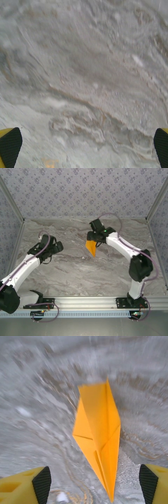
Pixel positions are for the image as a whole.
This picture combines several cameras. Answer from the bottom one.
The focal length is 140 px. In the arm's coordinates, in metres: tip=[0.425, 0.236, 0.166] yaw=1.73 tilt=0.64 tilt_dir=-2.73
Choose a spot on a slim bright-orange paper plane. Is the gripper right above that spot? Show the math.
Slim bright-orange paper plane: at (99, 441)
Going straight down, the gripper lands at: (110, 455)
Gap right in the picture: about -0.014 m
Gap up in the picture: about 0.025 m
Picture right, in the arm's axes = (cos(yaw), sin(yaw)) = (cos(1.73), sin(1.73)) = (-0.159, 0.987)
Picture up, in the arm's axes = (-sin(yaw), cos(yaw)) = (-0.987, -0.159)
Move = gap right * picture right + gap up * picture up = -0.014 * (-0.159, 0.987) + 0.025 * (-0.987, -0.159) = (-0.022, -0.018) m
Goal = tip + move = (0.425, 0.236) + (-0.022, -0.018) = (0.403, 0.218) m
Distance to move = sqrt((-0.022)^2 + (-0.018)^2) = 0.028 m
Lined up (within 0.02 m)? 0.028 >= 0.02, so no
